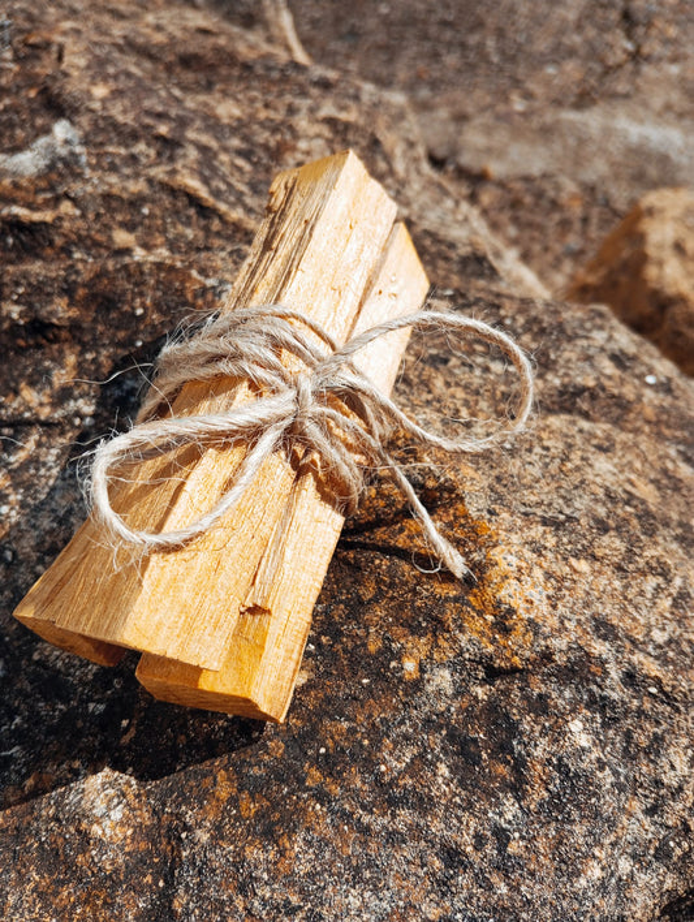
Q: Which has more distance from the camera: the natural fiber string or the point at x=617, y=405?
A: point at x=617, y=405
Q: I'm wondering how far the point at x=617, y=405 is from the natural fiber string at x=289, y=414. (Unit: cm)
A: 9.2
Q: What's the depth to the bundle of wood sticks (cm)?
A: 15.9
